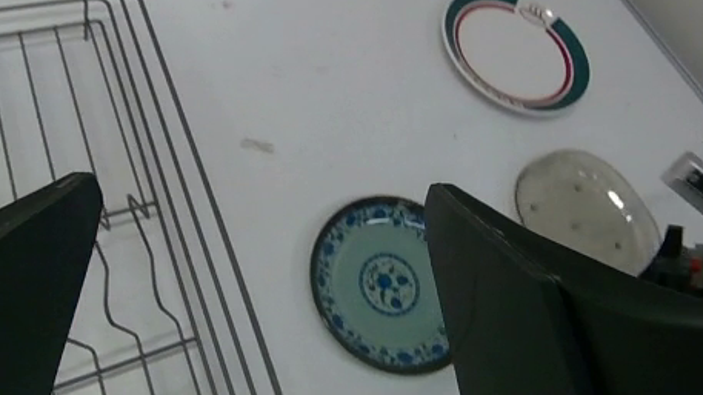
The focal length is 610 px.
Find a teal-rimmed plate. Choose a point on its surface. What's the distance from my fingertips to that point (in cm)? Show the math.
Where the fingertips would meet: pixel (258, 191), depth ≈ 14.9 cm
Teal-rimmed plate: pixel (517, 53), depth ≈ 68.7 cm
Forward = object depth - fingertip depth = 68.7 - 14.9 = 53.8 cm
Right of the fingertips ≈ 27.3 cm
Down from the fingertips ≈ -9.7 cm
Straight-line distance = √(forward² + right² + down²) = √(53.8² + 27.3² + (-9.7)²) = 61.1 cm
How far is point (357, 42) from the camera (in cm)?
64.1
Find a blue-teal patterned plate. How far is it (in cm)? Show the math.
Location: (373, 288)
Edge pixels: (358, 201), (390, 370)
Apparent size = √((390 - 358)² + (370 - 201)²) = 172 px
Actual size ≈ 13.9 cm
Distance from the camera = focal length × actual size / apparent size = 610 × 13.9 / 172 = 49.3 cm
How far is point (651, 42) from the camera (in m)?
0.757
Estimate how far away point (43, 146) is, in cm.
50.2
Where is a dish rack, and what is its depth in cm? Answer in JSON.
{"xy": [3, 56], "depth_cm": 53.7}
